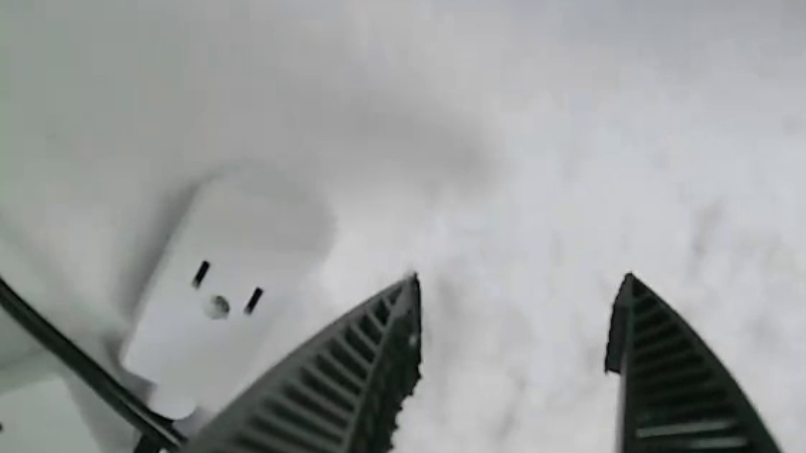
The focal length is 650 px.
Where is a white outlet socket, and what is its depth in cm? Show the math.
Pixel: (240, 253)
Endpoints: (156, 384), (288, 181)
Size in the image = sqrt((288 - 156)^2 + (384 - 181)^2) = 242 px
True size: about 5.0 cm
Distance from the camera = focal length * true size / size in the image = 650 * 5.0 / 242 = 13.4 cm
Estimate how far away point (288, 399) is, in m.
0.092
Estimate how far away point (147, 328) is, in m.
0.136
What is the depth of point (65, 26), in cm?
13.4
